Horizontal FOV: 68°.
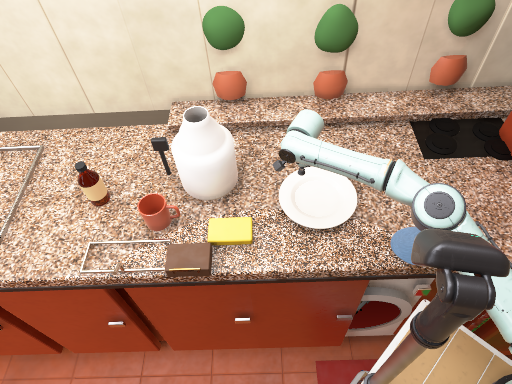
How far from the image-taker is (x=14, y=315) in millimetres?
1503

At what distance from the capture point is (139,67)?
4.714ft

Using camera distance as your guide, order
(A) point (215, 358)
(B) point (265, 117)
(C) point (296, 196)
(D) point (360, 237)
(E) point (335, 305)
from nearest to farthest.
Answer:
(D) point (360, 237), (C) point (296, 196), (E) point (335, 305), (B) point (265, 117), (A) point (215, 358)

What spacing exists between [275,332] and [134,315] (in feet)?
1.915

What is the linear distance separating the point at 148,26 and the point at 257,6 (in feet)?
1.257

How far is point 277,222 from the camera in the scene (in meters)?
1.228

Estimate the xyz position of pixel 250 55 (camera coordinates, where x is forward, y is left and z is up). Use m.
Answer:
(1.403, 0.020, 0.507)

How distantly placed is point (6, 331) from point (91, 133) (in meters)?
0.883

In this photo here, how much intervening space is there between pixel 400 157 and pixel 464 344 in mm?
673

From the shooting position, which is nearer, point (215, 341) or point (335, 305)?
point (335, 305)

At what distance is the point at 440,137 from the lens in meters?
1.402

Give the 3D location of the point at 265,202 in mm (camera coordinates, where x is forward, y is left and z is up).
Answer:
(1279, -32, -36)

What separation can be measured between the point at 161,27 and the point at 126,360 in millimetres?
1542

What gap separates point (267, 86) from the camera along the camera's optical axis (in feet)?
4.965

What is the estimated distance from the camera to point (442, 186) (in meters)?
0.790

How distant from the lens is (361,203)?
1.257 metres

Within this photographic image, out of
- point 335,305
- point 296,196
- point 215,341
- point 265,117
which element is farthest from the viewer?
point 215,341

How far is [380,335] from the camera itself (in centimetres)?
188.2

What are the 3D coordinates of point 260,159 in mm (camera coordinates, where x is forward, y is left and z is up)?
(1400, -17, 120)

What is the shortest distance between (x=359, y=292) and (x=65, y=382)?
1.495m

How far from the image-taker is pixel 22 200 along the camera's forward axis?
1336 millimetres

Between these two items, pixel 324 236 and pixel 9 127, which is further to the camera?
pixel 9 127

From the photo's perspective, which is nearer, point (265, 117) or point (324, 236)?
point (324, 236)
